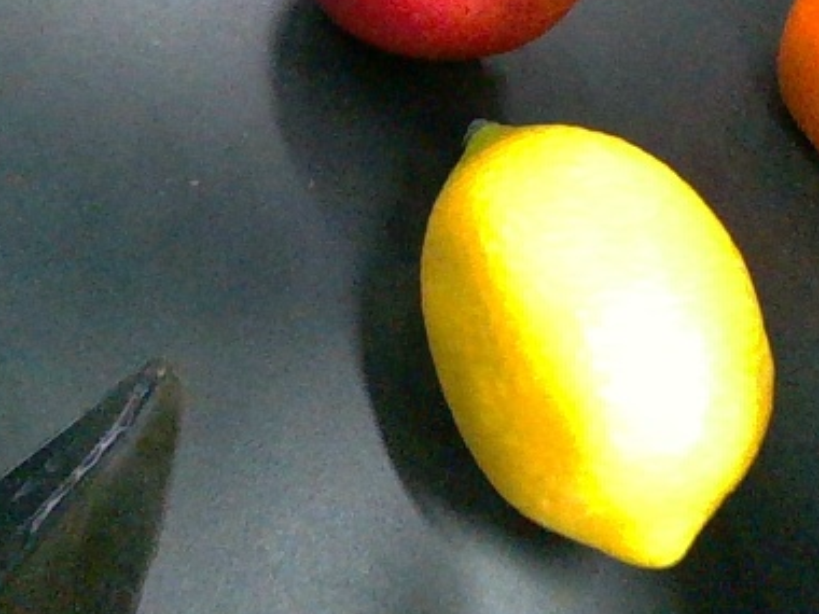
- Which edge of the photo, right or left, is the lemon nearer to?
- Right
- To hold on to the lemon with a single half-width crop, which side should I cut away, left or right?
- Left
